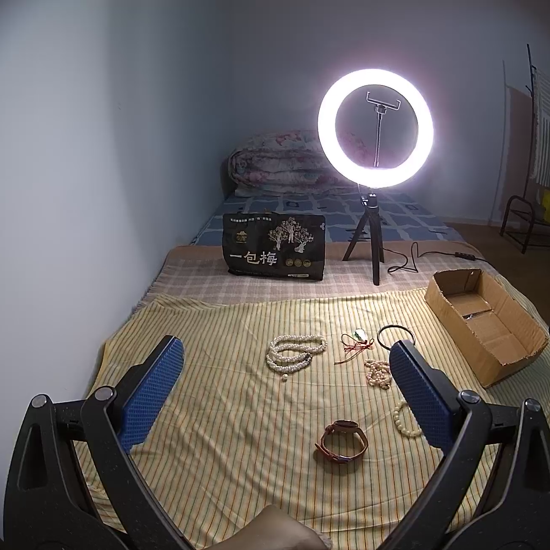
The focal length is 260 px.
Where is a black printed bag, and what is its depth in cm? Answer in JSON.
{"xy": [273, 253], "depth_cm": 58.8}
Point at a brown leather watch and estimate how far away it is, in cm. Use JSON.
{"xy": [341, 440], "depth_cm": 27.6}
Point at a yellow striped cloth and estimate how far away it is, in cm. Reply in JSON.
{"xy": [220, 402], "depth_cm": 32.7}
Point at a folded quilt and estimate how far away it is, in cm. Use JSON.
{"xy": [279, 165], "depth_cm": 122.5}
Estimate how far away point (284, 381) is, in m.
0.363
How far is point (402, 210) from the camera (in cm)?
110.4
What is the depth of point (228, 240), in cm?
59.9
